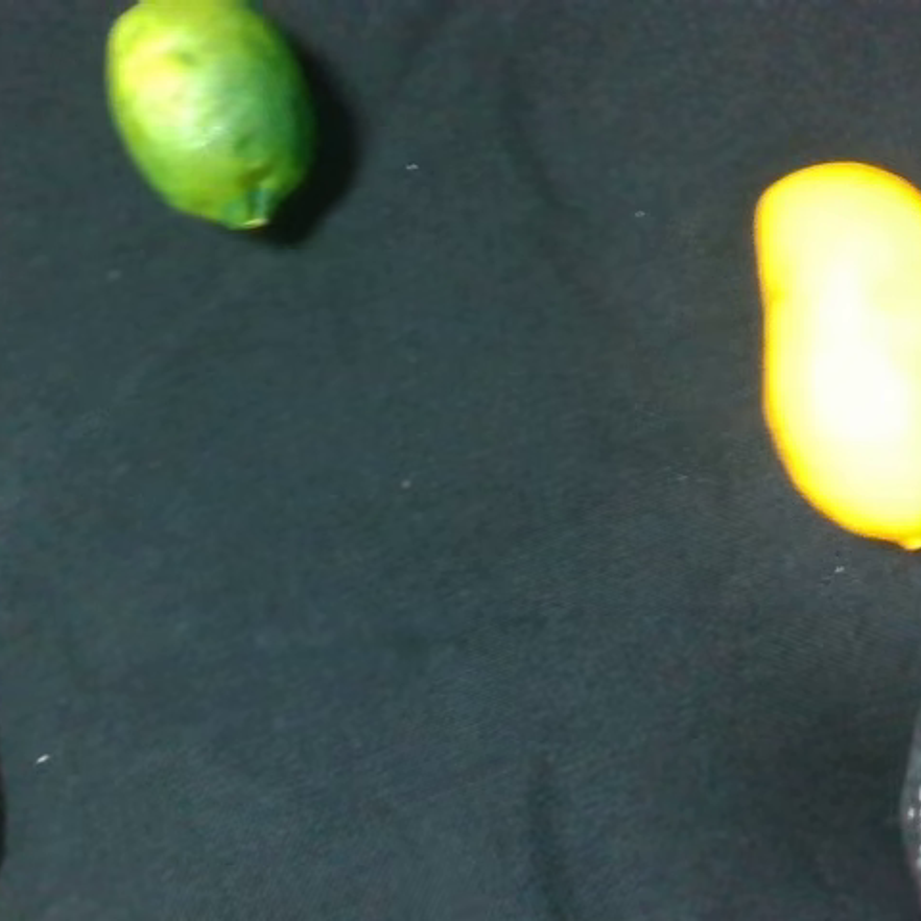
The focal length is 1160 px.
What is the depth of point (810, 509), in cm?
38.6
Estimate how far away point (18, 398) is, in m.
0.428
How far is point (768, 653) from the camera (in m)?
0.385
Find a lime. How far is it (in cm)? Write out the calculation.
Position in the image: (210, 110)
Edge pixels: (110, 115), (315, 115)
Span in pixels = 315 − 110 = 205 px
True span ≈ 6.7 cm
Distance = focal length × true span / span in pixels = 1160 × 6.7 / 205 = 37.9 cm
